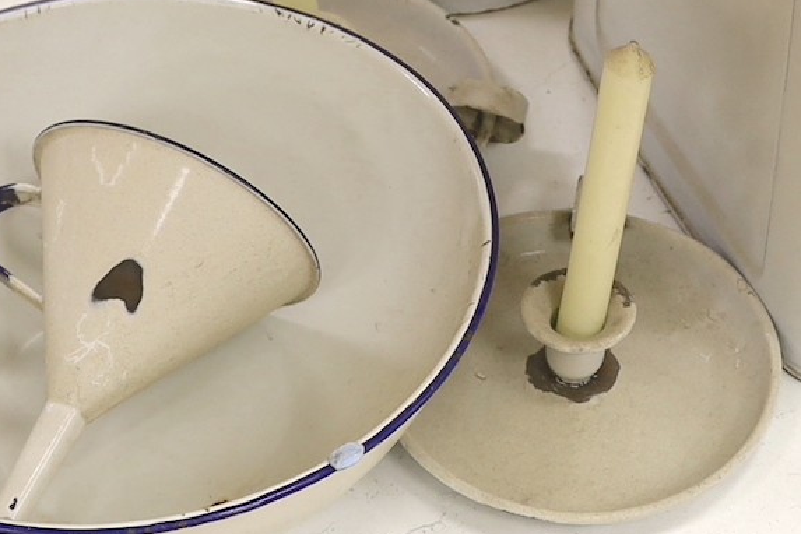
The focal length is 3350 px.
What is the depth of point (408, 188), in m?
1.426
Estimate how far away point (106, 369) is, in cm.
132.8
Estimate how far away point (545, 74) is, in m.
1.565
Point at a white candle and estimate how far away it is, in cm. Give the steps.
Pixel: (605, 192)
Endpoints: (576, 338), (632, 42)
Span in pixels = sqrt((632 - 576)**2 + (338 - 42)**2) = 301 px
Physical span ~ 11.9 cm
Depth = focal length * physical span / span in pixels = 3350 * 11.9 / 301 = 132.4 cm
